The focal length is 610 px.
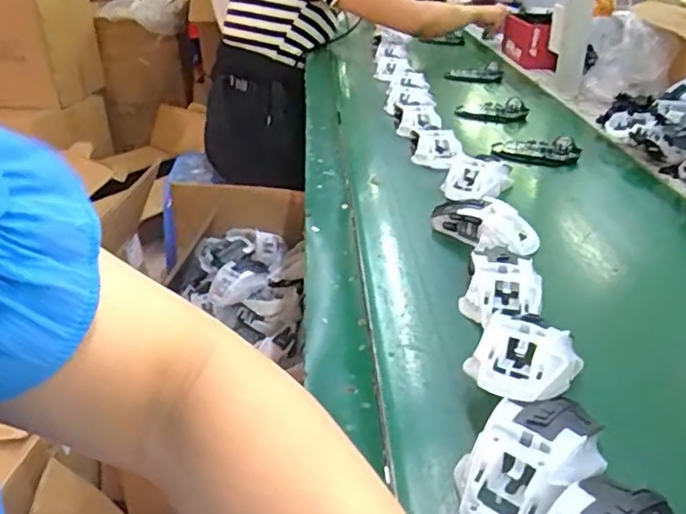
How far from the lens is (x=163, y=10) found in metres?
2.387

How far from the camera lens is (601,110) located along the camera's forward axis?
3.386 ft

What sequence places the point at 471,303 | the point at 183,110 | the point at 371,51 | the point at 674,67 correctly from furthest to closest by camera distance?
1. the point at 183,110
2. the point at 371,51
3. the point at 674,67
4. the point at 471,303

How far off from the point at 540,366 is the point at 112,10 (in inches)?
95.05

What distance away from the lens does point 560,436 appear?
35.0 centimetres

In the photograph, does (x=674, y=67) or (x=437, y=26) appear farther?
(x=437, y=26)

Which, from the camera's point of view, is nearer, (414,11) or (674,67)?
(674,67)

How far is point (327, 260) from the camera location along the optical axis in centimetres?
59.3

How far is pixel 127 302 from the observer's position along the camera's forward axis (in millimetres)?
261

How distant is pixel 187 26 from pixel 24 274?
2.410 metres

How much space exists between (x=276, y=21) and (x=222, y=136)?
338mm

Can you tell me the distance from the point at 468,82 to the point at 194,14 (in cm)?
130.4

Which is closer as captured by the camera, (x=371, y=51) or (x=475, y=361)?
(x=475, y=361)

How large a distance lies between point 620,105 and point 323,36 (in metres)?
0.725

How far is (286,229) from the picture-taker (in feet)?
3.930

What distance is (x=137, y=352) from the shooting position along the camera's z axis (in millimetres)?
249

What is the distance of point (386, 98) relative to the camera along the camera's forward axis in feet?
3.409

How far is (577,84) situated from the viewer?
1.099 meters

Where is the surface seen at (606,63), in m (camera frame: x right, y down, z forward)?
(0.460, -0.338, 1.050)

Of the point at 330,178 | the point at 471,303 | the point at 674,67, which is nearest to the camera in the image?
the point at 471,303

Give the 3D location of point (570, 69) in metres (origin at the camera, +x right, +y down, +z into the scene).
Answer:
(0.438, -0.360, 1.159)

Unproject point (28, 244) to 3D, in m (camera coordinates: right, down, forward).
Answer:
(-0.107, -0.004, 0.215)

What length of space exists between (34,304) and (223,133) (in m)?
1.410
